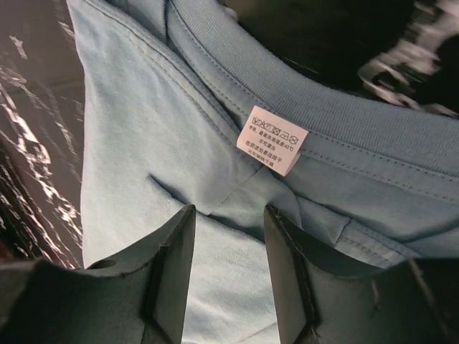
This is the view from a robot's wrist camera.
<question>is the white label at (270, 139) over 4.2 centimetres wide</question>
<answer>no</answer>
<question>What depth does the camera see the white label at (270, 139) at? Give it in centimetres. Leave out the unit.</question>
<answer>12.1</answer>
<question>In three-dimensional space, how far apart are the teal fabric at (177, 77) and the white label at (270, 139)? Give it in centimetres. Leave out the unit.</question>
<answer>5.5</answer>
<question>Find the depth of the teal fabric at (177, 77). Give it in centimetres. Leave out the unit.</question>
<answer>13.5</answer>
